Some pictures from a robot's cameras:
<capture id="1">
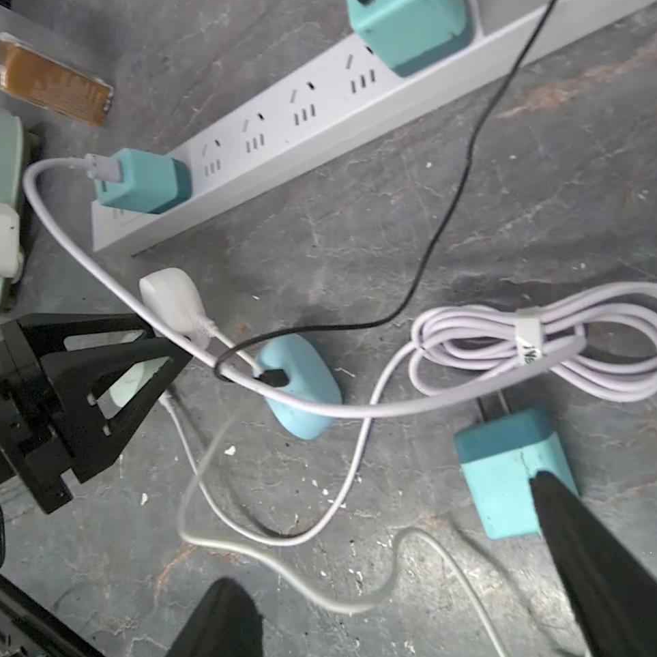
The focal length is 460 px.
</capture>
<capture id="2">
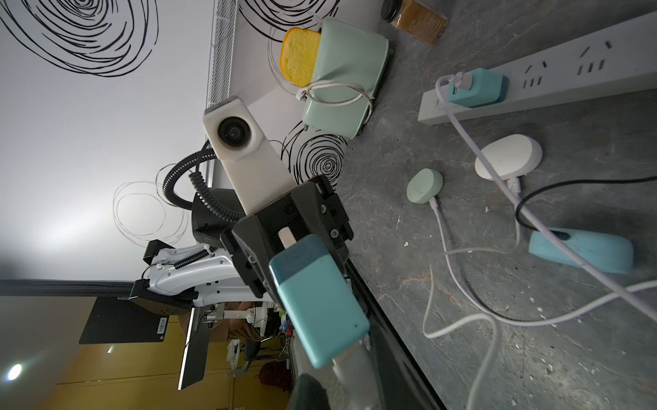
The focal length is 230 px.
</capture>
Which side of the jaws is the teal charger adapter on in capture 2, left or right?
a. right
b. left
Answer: a.
